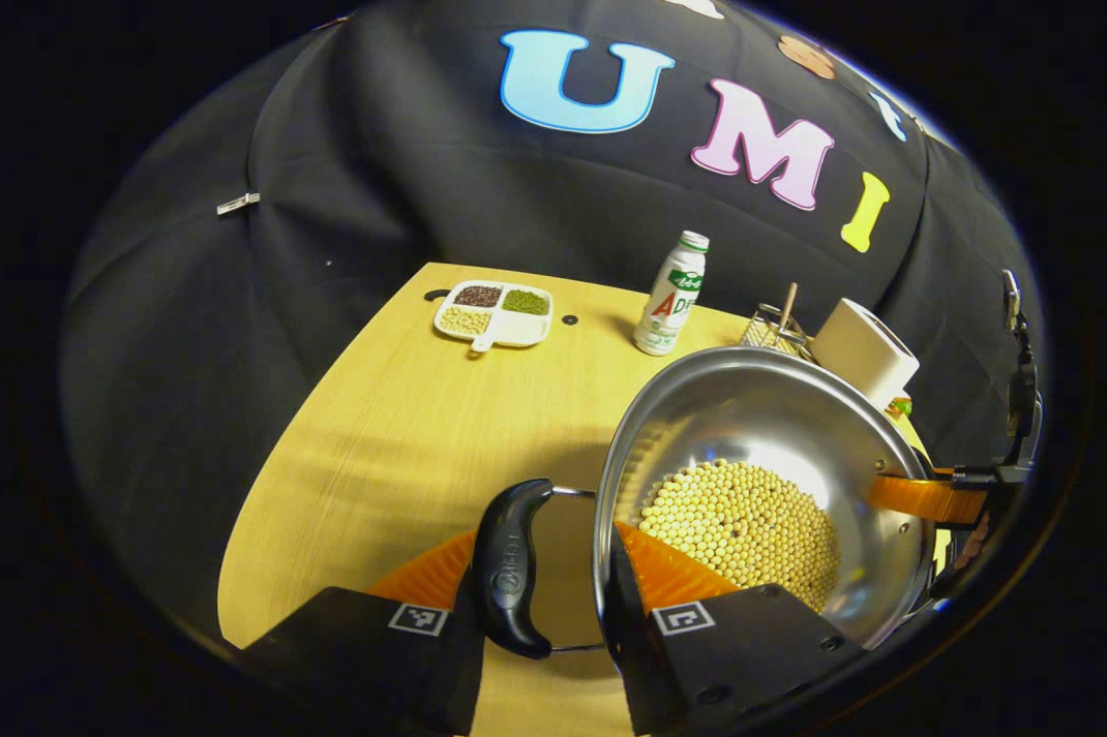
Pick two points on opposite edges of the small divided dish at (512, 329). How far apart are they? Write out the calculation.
True span ≈ 16.4 cm
Edge pixels: (437, 313), (551, 321)
Apparent span = √((551 - 437)² + (321 - 313)²) = 114 px
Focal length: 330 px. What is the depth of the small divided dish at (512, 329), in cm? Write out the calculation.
Depth = focal length · true span / apparent span = 330 · 16.4 / 114 = 47.5 cm
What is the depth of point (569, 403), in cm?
37.2
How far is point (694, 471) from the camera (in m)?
0.204
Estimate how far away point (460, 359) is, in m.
0.401
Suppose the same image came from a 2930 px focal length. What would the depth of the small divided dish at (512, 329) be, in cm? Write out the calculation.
Depth = focal length · true span / apparent span = 2930 · 16.4 / 114 = 421.5 cm
